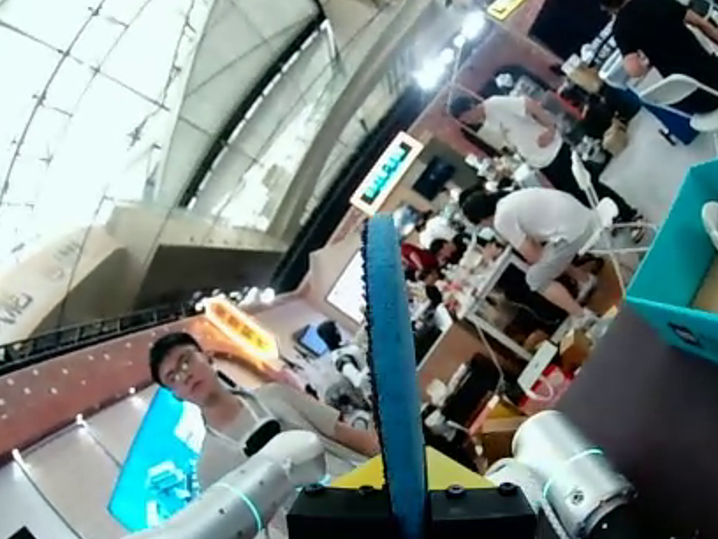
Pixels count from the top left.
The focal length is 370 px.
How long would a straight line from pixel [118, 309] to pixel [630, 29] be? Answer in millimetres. around 6193 mm
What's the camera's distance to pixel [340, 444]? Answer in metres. around 1.096 m
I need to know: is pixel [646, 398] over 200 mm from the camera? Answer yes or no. yes
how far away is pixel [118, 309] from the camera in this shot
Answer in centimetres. around 466.5 cm
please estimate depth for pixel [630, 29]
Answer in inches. around 43.7 in
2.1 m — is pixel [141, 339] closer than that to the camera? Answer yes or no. no
